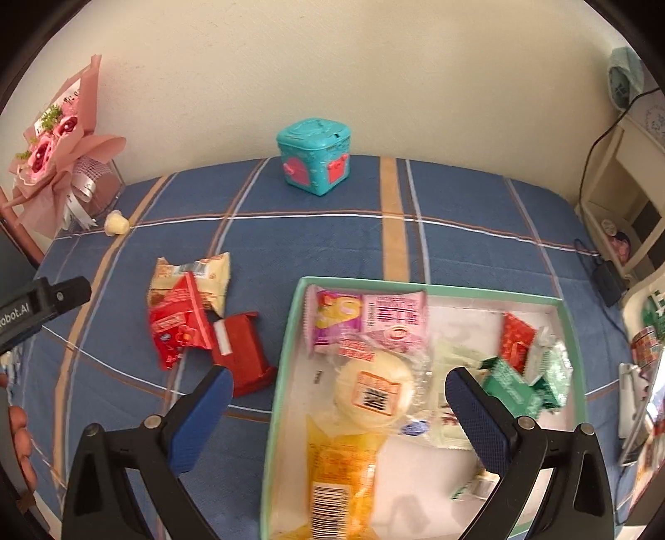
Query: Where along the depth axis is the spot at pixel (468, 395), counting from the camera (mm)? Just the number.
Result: 82
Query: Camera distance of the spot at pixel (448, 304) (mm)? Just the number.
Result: 230
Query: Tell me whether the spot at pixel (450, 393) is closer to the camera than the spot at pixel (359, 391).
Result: yes
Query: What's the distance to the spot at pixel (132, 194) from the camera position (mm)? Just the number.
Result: 379
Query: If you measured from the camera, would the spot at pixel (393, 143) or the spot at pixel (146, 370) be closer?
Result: spot at pixel (146, 370)
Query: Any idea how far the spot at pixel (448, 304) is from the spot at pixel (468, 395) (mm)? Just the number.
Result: 161
